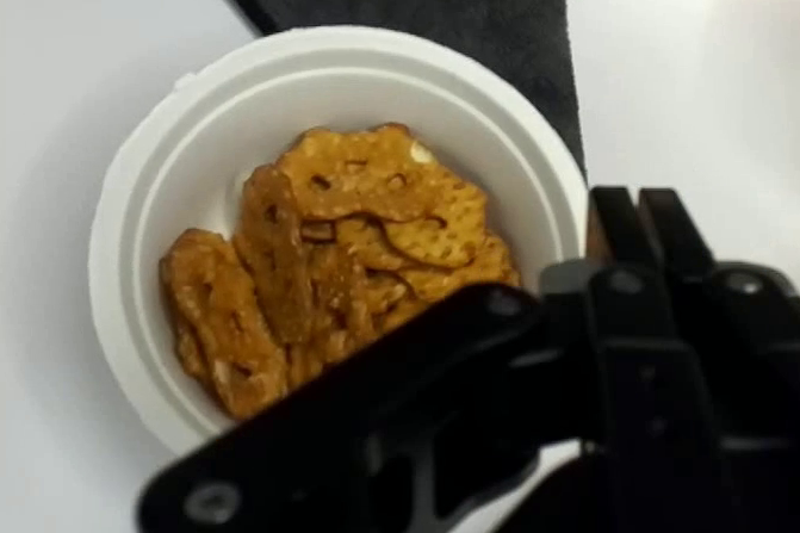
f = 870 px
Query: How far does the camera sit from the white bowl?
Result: 11.0 inches.
